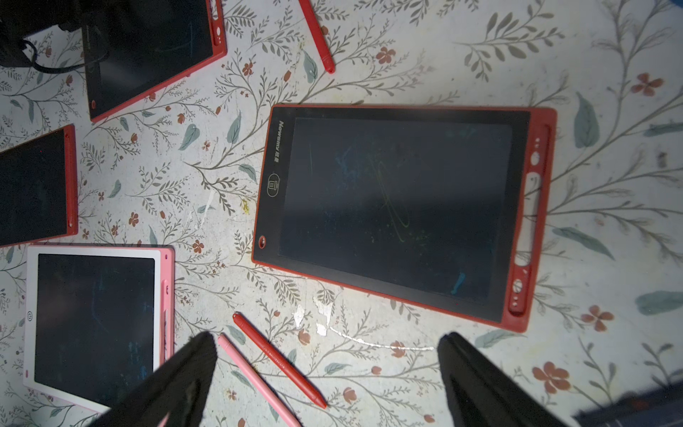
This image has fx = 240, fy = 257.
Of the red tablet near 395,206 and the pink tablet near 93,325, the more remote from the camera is the pink tablet.
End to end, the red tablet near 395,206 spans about 22.6 cm.
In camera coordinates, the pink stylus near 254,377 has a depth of 22.6 cm.
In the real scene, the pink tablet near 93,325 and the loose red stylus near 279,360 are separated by 26.2 cm, point to point.
